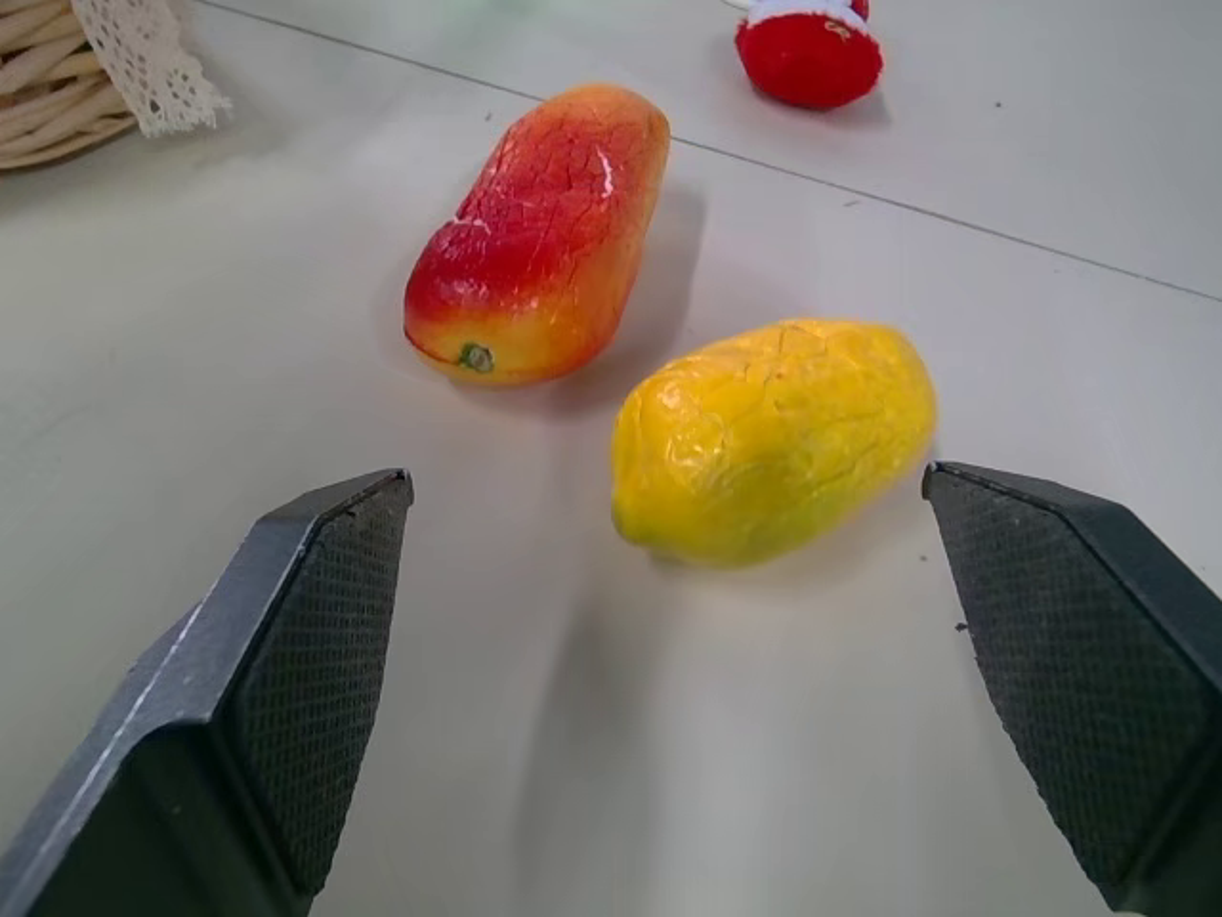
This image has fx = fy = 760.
Estimate the camera-relative 3D coordinates of the mango. Units: centimeters. Axes: x right, y down, z forward.
Answer:
[-1.4, -5.5, 18.2]
Can you work out the 3D position of the lemon relative to the camera? Please use x right, y down, z forward and give the numbers in centimeters.
Answer:
[3.4, -0.4, 14.8]
